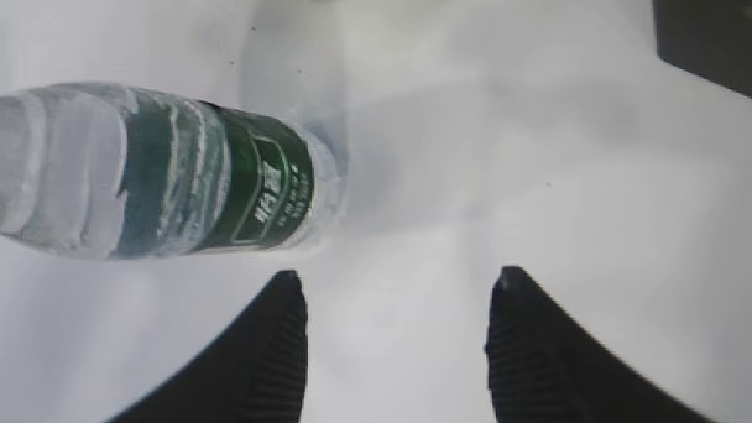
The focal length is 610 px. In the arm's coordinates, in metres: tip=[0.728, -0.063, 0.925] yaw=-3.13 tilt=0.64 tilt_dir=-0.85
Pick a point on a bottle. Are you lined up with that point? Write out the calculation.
Bottle: at (116, 172)
Going straight down, the gripper lands at: (532, 233)
Error right in the image ≈ -0.097 m
Error up in the image ≈ 0.024 m
Image right, in the arm's axes = (cos(yaw), sin(yaw)) = (cos(-3.13), sin(-3.13)) = (-1.000, -0.012)
Image up, in the arm's axes = (-sin(yaw), cos(yaw)) = (0.012, -1.000)
Move = error right × image right + error up × image up = -0.097 × (-1.000, -0.012) + 0.024 × (0.012, -1.000) = (0.097, -0.023) m
Goal = tip + move = (0.728, -0.063) + (0.097, -0.023) = (0.825, -0.086) m
Length of the move = √(0.097² + (-0.023)²) = 0.100 m
Lined up (within 0.02 m)? 0.100 ≥ 0.02, so no
